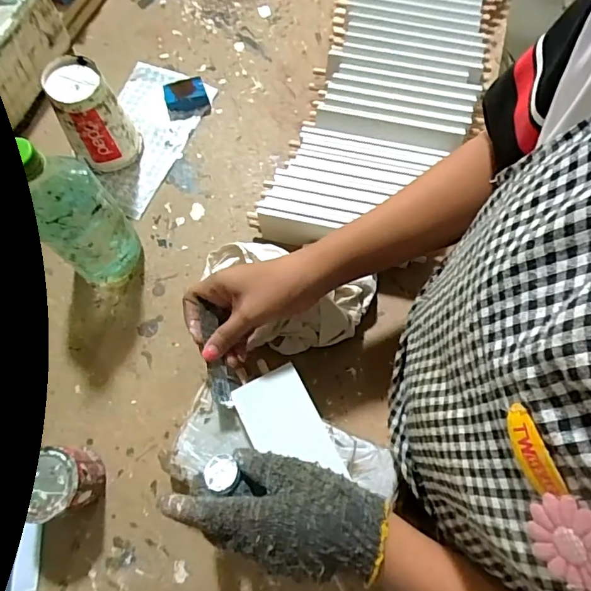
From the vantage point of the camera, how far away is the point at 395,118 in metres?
0.579

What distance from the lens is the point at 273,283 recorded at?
0.412m

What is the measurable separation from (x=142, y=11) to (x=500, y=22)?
1.818 feet

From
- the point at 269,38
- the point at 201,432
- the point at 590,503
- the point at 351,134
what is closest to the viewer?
the point at 590,503

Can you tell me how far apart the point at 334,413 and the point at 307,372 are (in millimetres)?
52

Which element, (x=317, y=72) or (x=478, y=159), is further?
(x=317, y=72)

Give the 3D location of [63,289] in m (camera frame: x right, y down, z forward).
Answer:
(-0.279, -0.007, 0.574)

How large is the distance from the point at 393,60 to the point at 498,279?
1.583 ft

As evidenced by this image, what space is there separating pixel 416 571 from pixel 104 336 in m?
0.402

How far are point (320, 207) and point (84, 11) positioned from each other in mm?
521

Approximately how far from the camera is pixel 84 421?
1.691 feet

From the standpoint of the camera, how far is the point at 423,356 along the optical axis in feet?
1.145

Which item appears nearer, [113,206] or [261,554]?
[261,554]

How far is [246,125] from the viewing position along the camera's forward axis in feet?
2.179

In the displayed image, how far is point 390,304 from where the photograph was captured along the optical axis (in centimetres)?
54.9

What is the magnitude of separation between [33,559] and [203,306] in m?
0.300

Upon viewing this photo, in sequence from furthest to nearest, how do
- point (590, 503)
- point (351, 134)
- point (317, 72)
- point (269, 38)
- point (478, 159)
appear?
point (269, 38) > point (317, 72) > point (351, 134) > point (478, 159) > point (590, 503)

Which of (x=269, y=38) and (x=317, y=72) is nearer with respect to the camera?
(x=317, y=72)

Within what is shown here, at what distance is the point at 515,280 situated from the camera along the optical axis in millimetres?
232

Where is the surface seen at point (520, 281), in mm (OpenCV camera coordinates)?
(108, -7, 229)

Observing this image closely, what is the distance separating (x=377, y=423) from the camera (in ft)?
1.654

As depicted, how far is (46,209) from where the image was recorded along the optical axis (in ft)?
1.413

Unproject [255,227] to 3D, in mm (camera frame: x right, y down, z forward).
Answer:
(-48, -82, 578)
